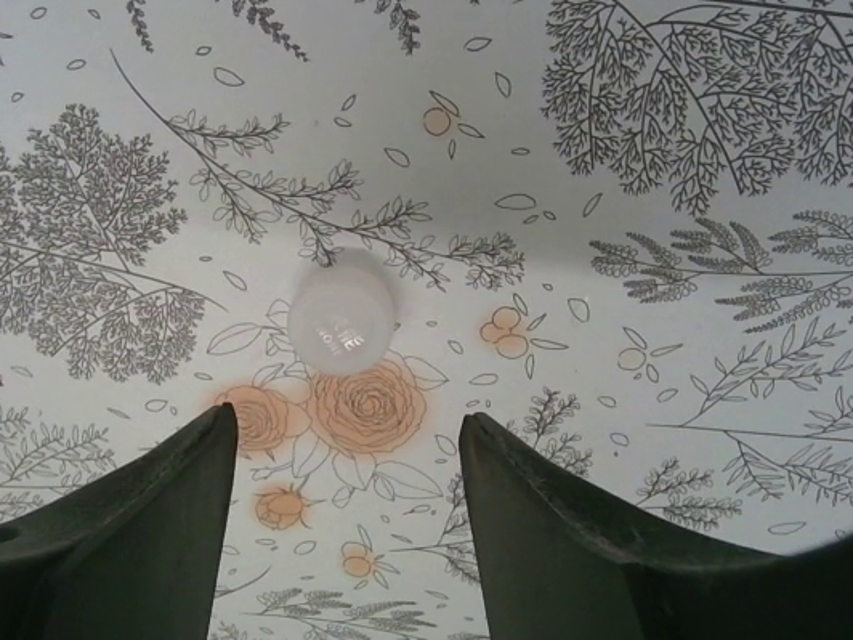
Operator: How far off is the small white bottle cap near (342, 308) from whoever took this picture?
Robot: Roughly 19.2 centimeters.
